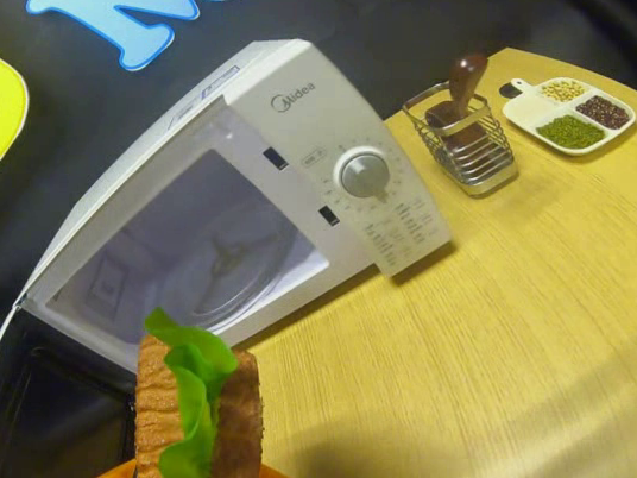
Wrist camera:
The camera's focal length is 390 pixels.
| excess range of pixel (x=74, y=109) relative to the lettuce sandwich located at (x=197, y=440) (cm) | 44 |
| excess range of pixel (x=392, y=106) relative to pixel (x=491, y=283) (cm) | 33 |
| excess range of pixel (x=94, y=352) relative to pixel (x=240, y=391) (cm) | 21 |
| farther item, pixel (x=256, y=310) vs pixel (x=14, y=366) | pixel (x=256, y=310) |
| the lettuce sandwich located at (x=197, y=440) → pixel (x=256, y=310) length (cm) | 30 |
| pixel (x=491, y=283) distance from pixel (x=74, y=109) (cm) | 67 |
